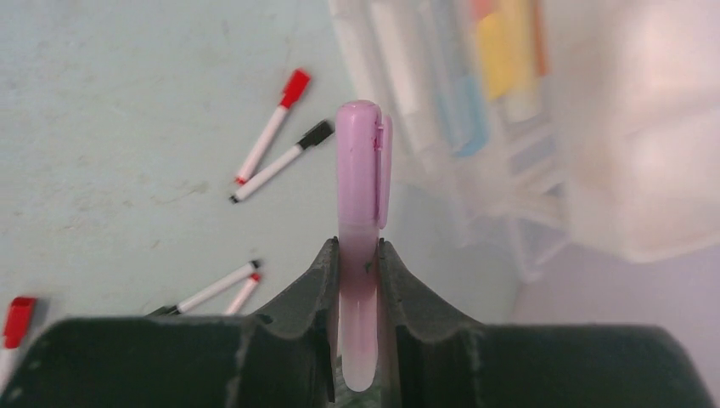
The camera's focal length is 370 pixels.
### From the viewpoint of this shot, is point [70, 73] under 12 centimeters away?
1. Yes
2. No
2.

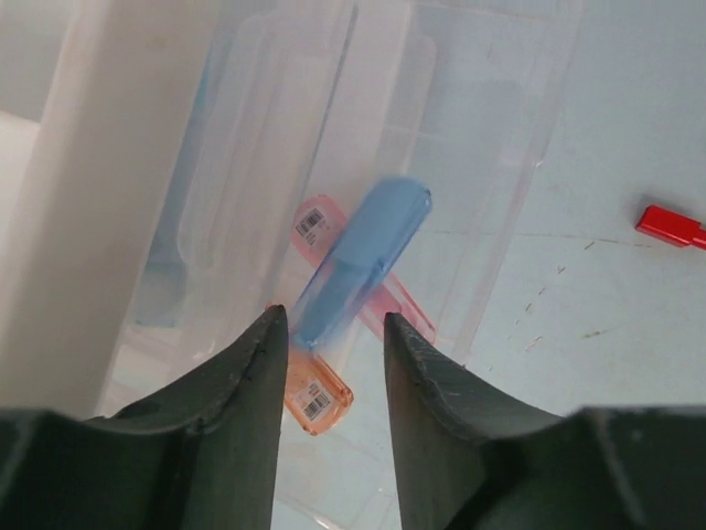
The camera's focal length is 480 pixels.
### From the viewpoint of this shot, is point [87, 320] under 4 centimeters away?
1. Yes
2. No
2.

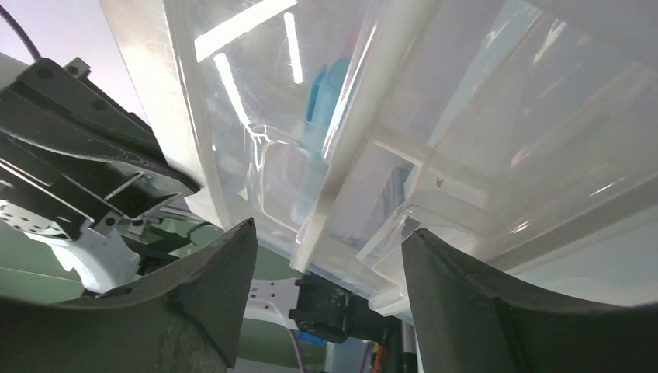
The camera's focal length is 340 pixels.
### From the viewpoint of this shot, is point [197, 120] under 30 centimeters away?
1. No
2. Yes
2.

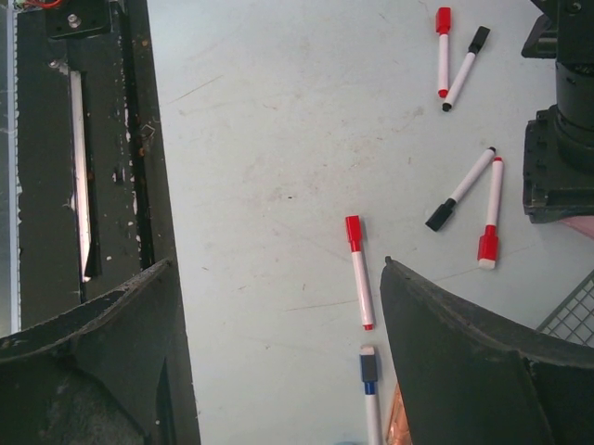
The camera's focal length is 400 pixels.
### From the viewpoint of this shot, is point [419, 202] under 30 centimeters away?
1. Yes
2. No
2.

